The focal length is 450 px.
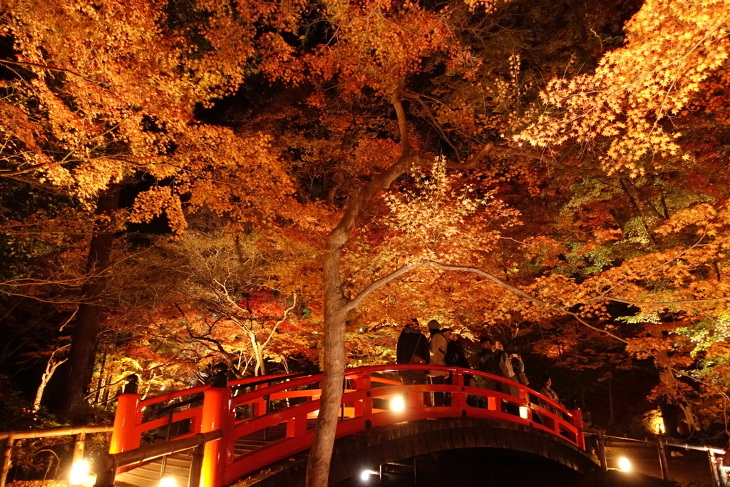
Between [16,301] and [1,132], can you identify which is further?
[16,301]

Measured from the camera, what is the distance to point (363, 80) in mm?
13484

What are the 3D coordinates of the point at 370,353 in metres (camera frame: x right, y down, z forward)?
(0.17, 3.52, 14.37)

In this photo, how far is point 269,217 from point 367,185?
19.7 ft

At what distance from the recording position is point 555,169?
50.6ft

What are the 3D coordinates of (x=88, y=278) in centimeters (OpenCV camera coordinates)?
(-671, 85, 1086)

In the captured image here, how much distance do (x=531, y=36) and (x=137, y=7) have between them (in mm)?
12254

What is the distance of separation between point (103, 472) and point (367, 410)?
16.0 ft

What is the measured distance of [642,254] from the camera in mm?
14414

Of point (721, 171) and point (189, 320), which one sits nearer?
point (721, 171)

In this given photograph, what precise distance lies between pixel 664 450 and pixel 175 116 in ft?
43.4

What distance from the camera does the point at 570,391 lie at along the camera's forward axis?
2017 centimetres

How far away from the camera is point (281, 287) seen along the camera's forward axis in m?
15.3

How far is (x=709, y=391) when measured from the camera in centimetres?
1212

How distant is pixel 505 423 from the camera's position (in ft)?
31.3

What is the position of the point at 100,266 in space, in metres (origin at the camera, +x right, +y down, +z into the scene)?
(-8.01, 0.69, 13.60)

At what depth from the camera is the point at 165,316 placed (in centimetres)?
1670

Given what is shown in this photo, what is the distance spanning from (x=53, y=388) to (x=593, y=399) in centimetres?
2203

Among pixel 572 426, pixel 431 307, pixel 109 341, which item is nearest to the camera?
pixel 572 426

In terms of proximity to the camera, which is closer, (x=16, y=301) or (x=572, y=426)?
(x=572, y=426)

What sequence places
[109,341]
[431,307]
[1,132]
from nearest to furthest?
[1,132] < [431,307] < [109,341]

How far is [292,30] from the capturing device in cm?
1159

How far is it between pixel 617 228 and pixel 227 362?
50.6ft
